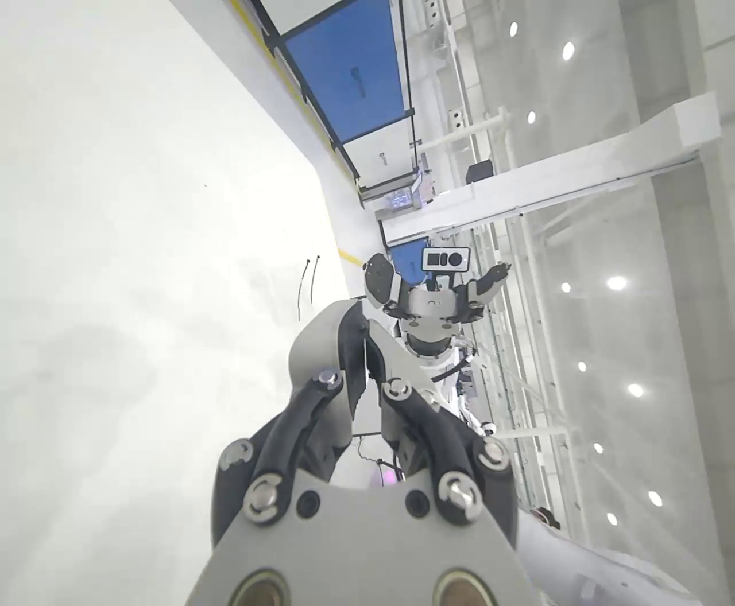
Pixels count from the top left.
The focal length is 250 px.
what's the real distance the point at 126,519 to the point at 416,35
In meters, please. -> 4.881m
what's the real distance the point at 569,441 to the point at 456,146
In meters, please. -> 4.854m
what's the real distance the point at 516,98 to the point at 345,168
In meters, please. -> 2.979m
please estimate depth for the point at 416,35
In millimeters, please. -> 3306mm
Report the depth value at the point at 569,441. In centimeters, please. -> 397.8cm
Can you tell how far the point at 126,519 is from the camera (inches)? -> 6.4in
